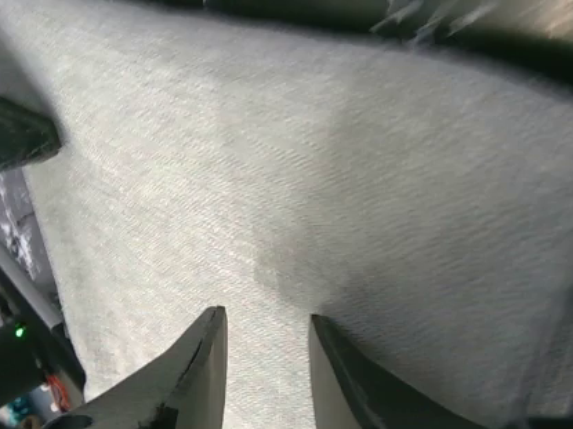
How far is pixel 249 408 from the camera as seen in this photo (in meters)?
0.197

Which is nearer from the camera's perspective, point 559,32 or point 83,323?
point 559,32

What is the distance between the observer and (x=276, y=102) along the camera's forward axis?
4.91 inches

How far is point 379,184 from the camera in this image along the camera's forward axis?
0.111 metres

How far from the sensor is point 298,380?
0.163 m

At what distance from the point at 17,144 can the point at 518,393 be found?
0.676ft

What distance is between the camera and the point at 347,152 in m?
0.115

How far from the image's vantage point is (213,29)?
0.437ft

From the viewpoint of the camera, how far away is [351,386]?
9.0 centimetres

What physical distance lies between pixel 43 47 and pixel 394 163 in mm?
159

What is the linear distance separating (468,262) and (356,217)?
0.027 metres

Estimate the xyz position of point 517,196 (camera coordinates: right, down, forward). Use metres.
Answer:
(0.038, -0.003, 0.090)

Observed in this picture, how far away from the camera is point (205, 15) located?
13.7cm

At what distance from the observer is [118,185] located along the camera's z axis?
0.205m

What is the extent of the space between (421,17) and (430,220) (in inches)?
1.42

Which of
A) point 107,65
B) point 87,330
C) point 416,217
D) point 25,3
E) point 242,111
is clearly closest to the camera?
point 416,217

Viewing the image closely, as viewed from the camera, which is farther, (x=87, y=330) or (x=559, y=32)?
(x=87, y=330)

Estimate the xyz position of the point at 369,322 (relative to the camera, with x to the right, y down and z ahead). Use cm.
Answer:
(2.0, 2.5, 12.7)

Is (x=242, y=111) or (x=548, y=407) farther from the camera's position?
(x=242, y=111)

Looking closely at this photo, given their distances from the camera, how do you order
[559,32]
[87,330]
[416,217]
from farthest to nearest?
[87,330]
[416,217]
[559,32]

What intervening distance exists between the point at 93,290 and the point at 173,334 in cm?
7.6

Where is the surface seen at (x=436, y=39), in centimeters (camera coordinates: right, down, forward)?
(2.6, -3.0, 9.5)

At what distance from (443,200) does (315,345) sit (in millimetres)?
43
